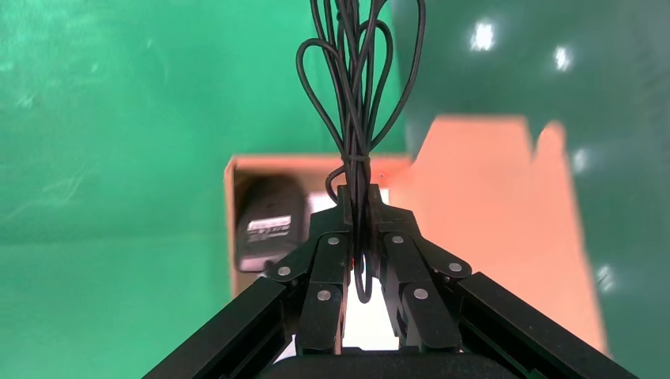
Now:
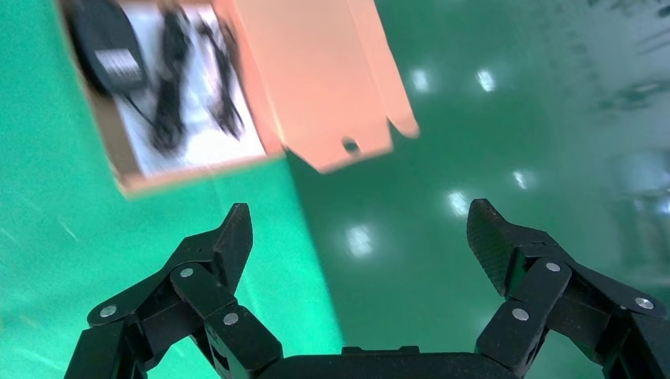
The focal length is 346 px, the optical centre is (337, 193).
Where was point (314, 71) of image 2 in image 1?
hidden
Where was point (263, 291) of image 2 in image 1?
out of view
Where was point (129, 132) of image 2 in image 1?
hidden
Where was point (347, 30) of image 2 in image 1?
[529, 234]
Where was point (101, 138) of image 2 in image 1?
hidden
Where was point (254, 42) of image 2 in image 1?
hidden
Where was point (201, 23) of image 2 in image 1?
hidden
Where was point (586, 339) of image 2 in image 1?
on the gripper
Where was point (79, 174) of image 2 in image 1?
out of view
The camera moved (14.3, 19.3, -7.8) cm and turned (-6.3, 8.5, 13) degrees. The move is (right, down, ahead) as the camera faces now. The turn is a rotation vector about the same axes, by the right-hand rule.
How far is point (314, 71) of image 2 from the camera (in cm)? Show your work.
Same point in image 1: hidden, so can't triangulate
Depth by eye ~ 46.0 cm
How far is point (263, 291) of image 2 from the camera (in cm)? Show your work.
Same point in image 1: out of view, so can't triangulate
Depth by eye ~ 42.9 cm
